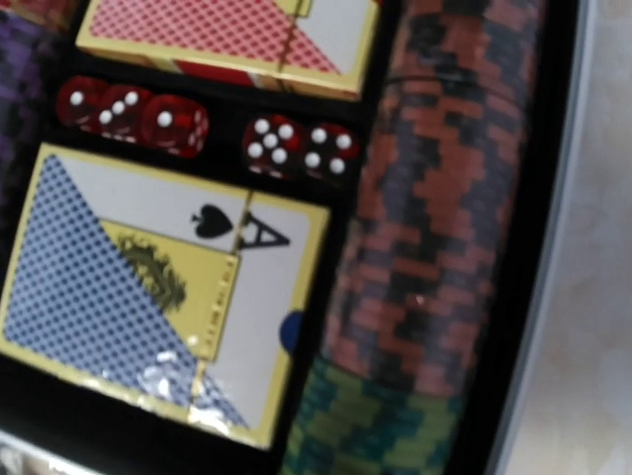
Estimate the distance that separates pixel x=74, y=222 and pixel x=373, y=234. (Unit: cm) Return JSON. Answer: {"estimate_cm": 8.5}
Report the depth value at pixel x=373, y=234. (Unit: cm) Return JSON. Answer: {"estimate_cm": 11.3}
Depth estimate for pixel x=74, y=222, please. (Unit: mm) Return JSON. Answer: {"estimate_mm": 136}
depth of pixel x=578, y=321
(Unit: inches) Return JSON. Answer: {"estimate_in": 5.7}
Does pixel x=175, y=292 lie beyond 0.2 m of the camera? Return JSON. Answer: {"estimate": false}
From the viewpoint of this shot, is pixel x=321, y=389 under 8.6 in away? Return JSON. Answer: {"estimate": true}
